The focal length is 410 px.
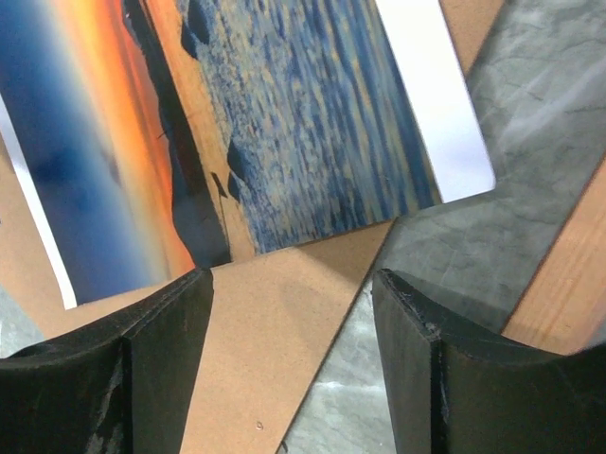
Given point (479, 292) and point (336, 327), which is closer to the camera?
point (479, 292)

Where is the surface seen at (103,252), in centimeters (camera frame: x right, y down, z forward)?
(-12.6, 1.6, 26.0)

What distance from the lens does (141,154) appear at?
21.4cm

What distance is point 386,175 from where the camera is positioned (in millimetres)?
138

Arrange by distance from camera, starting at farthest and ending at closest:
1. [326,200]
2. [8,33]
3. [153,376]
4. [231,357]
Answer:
1. [8,33]
2. [231,357]
3. [326,200]
4. [153,376]

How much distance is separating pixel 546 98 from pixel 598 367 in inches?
3.69

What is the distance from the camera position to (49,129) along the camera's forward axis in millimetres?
263

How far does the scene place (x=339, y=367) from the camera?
175 mm

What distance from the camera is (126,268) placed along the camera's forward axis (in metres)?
0.249

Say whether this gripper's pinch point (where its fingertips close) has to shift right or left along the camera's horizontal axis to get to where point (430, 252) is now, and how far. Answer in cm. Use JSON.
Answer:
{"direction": "right", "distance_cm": 4.7}

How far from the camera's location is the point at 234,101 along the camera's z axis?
172mm

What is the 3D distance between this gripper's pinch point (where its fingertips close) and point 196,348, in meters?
0.041

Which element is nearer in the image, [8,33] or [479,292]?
[479,292]

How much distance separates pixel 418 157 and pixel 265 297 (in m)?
0.096

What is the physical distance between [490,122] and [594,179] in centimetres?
3.1

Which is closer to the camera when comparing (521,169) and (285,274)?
(521,169)

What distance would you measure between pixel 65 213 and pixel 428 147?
0.248 metres

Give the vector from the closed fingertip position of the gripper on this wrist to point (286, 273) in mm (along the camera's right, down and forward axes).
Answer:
(-3, 2, 28)

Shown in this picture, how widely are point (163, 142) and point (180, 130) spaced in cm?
1.4

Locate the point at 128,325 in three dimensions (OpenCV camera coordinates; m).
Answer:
(-0.038, 0.022, 0.090)

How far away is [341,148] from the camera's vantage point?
14.7 centimetres

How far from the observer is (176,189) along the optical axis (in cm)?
20.5

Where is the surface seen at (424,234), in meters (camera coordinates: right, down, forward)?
(0.041, 0.002, 0.139)

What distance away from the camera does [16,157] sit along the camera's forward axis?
0.990 ft

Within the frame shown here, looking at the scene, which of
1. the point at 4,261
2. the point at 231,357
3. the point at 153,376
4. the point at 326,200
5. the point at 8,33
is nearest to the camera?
the point at 153,376

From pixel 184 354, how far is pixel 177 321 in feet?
0.042

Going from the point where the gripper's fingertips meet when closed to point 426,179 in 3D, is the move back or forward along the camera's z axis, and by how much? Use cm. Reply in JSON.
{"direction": "back", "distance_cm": 1.9}
